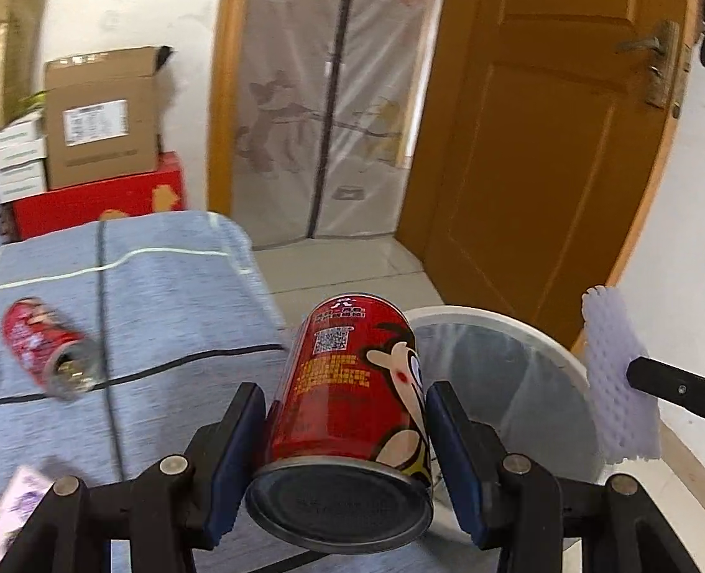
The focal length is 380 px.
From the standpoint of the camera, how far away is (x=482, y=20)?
0.97 m

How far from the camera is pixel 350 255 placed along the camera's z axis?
1516mm

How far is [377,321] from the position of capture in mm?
130

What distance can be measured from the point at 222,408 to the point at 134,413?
63mm

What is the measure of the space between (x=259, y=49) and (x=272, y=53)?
1.86 inches

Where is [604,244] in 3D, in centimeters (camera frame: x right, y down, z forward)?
(50.1, -8.5, 63.9)

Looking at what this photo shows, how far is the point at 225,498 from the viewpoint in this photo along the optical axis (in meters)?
0.07

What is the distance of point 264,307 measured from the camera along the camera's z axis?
360 mm

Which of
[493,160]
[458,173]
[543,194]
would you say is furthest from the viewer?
[458,173]

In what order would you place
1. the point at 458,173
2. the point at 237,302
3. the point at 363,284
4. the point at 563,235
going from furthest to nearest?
the point at 363,284, the point at 458,173, the point at 563,235, the point at 237,302

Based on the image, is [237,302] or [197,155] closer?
[237,302]

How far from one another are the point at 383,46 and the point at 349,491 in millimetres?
1438

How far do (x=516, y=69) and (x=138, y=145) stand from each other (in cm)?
96.6

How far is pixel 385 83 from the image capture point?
127.8cm

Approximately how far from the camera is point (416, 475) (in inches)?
3.30

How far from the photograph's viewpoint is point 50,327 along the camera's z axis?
205 millimetres

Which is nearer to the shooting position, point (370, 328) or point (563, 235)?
point (370, 328)

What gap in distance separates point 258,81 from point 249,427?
123.6 centimetres

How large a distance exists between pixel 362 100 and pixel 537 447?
1278mm

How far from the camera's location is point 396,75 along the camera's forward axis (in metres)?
1.28

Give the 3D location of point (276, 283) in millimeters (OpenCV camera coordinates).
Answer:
(-258, -11, 1291)

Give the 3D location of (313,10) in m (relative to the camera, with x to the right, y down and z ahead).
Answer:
(-0.123, -0.902, 1.011)

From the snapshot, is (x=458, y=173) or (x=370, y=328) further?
(x=458, y=173)
